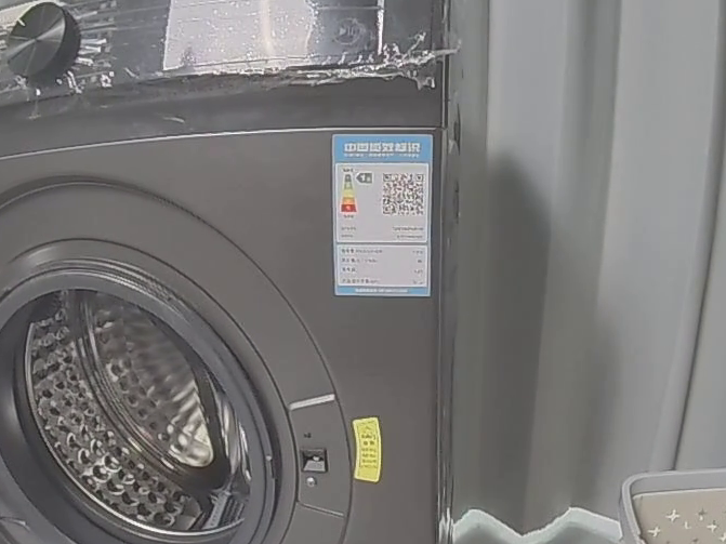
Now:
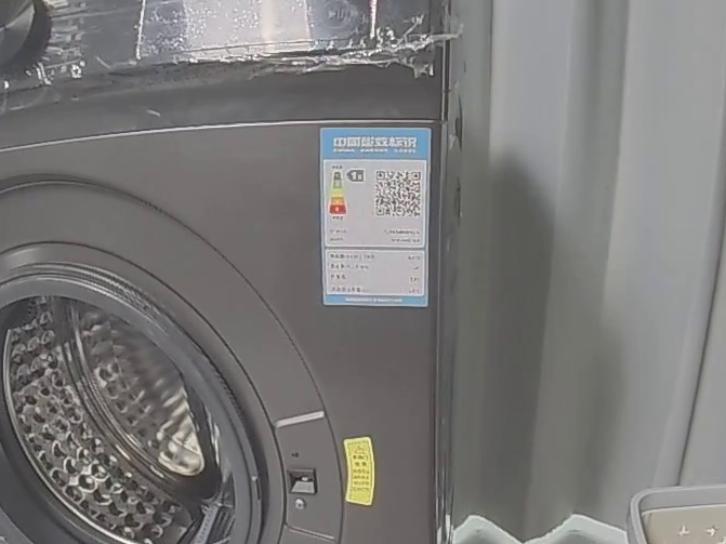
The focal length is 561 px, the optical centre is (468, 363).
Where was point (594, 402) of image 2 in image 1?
[589, 396]
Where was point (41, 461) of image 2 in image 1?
[59, 450]
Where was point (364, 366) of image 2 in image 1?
[371, 351]
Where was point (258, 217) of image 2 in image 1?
[274, 216]
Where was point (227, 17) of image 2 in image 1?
[247, 33]
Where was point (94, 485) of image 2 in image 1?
[108, 475]
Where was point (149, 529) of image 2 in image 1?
[162, 516]
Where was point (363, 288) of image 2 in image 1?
[371, 280]
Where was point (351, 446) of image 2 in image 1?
[359, 426]
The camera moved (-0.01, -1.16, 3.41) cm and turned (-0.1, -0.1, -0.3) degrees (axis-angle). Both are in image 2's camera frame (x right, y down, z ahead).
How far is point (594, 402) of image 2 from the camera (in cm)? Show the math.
Same point in image 1: (589, 396)
Lens distortion: small
Corrected for the turn = (589, 396) rotated by (0.1, 0.1, 0.3) degrees = (590, 396)
Disparity in y = 396 - 402 = -6 px, too small to triangulate
Depth by eye ≈ 103.6 cm
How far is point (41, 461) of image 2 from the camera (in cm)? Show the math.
Same point in image 1: (59, 450)
Lens distortion: too large to triangulate
Depth by eye ≈ 50.8 cm
